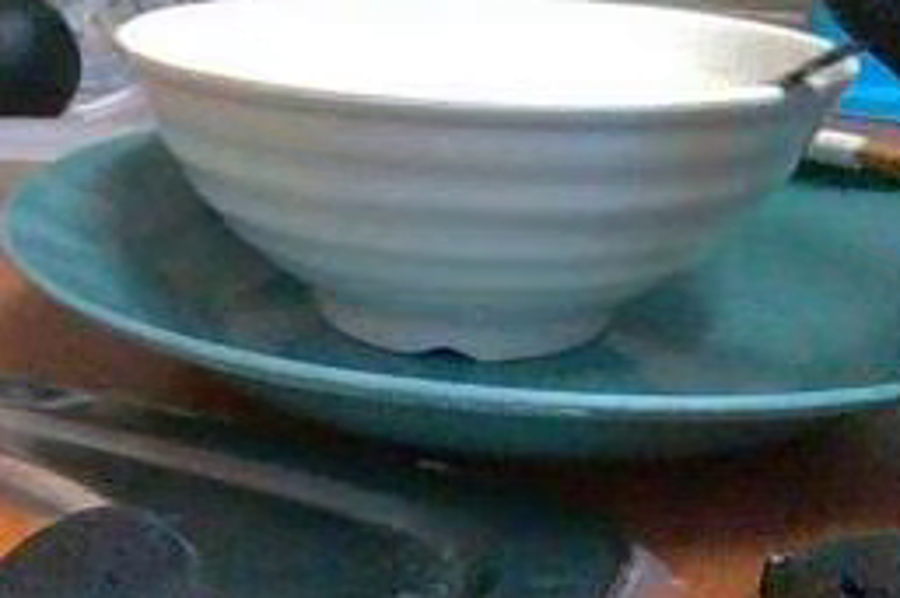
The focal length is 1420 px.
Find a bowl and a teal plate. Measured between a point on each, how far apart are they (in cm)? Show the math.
Bowl: pixel (481, 173), depth ≈ 26.1 cm
Teal plate: pixel (838, 305), depth ≈ 34.1 cm
Gap in the image plane ≈ 9.5 cm
Depth gap = 34.1 − 26.1 = 8.0 cm
Straight-line distance = √(gap in the image plane² + depth gap²) = √(9.5² + 8.0²) = 12.4 cm
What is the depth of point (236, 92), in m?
0.266
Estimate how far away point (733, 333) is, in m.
0.334
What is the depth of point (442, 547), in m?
0.248
